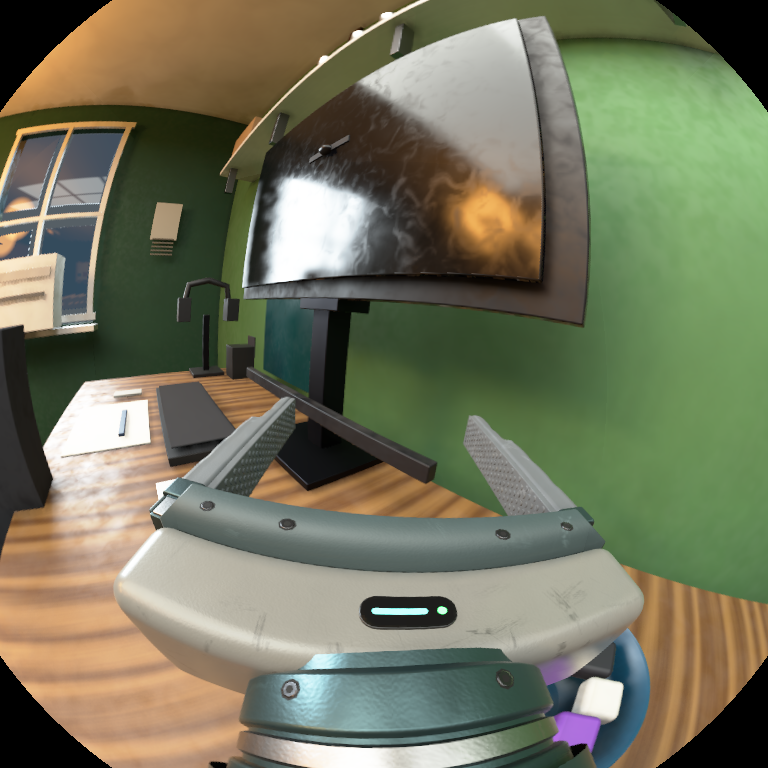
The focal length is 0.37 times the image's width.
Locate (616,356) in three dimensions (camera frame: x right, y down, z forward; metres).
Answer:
(0.428, -0.051, 0.398)

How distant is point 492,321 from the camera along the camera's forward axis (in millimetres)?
571

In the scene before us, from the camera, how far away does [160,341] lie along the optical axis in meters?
1.721

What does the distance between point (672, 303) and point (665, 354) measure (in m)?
0.095

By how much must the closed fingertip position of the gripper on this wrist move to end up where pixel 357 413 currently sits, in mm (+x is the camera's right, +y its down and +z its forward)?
(-84, 66, 699)

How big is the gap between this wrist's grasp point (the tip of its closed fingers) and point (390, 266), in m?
0.200

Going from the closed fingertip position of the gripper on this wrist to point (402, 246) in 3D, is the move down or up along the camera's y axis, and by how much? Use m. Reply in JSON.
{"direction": "up", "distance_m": 0.187}

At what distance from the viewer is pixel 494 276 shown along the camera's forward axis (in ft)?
0.767

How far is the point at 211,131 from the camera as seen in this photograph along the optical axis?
1.384 meters

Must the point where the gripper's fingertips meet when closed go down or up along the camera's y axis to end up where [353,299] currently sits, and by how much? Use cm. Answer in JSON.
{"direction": "up", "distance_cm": 15.5}

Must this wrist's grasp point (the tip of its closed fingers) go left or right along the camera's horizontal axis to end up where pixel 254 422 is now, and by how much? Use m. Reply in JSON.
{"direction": "left", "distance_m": 0.071}

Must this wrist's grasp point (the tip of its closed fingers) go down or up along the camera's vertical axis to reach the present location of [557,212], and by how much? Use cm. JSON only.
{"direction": "up", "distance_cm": 18.8}

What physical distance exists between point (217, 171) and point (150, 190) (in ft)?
1.941

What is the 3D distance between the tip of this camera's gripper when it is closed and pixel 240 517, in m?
0.149

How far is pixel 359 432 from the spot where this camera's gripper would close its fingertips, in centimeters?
17.9

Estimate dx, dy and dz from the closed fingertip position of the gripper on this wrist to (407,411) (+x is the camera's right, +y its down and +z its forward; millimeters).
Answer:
(65, 46, 555)

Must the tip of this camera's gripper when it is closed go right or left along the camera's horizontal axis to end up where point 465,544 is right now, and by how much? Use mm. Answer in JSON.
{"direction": "right", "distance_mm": 23}

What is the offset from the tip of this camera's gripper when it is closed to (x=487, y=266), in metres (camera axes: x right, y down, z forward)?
(0.098, -0.138, 0.030)

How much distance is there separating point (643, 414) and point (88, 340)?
2823 millimetres

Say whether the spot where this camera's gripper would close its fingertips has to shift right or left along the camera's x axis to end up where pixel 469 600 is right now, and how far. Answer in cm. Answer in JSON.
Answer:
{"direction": "right", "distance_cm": 1.9}
